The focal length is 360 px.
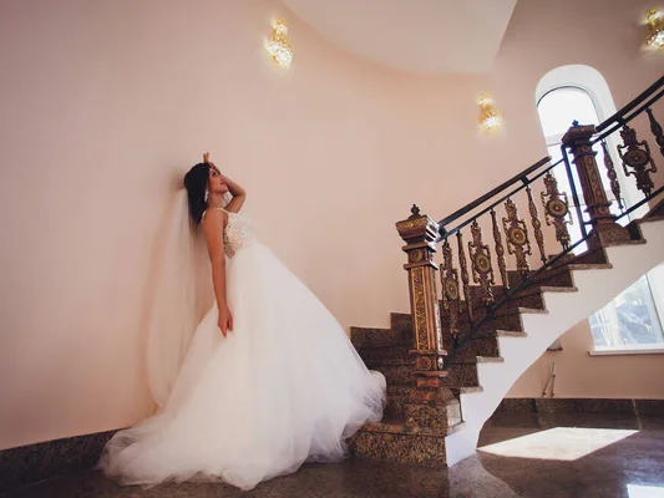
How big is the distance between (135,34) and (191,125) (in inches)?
23.2

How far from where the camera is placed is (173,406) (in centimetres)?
166

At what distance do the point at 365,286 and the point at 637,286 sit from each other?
3.21 m

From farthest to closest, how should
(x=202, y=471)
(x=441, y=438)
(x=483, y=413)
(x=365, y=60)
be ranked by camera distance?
(x=365, y=60), (x=483, y=413), (x=441, y=438), (x=202, y=471)

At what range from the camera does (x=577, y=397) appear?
3777 mm

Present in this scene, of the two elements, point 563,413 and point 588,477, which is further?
point 563,413

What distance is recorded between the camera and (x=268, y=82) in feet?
10.7

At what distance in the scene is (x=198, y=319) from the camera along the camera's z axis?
7.00ft

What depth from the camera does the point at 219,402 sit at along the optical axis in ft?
5.12

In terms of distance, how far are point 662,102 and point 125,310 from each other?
5.67 m

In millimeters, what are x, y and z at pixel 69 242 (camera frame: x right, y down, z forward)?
(-1224, -32, 1641)

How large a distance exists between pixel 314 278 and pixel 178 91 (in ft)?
5.87

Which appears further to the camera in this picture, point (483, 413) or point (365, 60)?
point (365, 60)

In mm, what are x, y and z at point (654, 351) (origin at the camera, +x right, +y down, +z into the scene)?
(3197, 1020, 3679)

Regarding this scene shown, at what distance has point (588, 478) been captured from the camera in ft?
4.84

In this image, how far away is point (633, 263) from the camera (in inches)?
110

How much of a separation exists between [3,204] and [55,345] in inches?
24.5

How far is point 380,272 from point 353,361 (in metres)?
1.88

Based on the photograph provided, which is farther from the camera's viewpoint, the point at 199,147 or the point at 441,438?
the point at 199,147

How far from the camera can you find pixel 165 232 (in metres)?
2.09

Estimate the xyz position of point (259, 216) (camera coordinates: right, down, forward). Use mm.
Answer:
(-572, -260, 2826)

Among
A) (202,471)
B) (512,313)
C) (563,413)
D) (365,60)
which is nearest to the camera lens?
(202,471)

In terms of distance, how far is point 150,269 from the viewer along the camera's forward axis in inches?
78.2
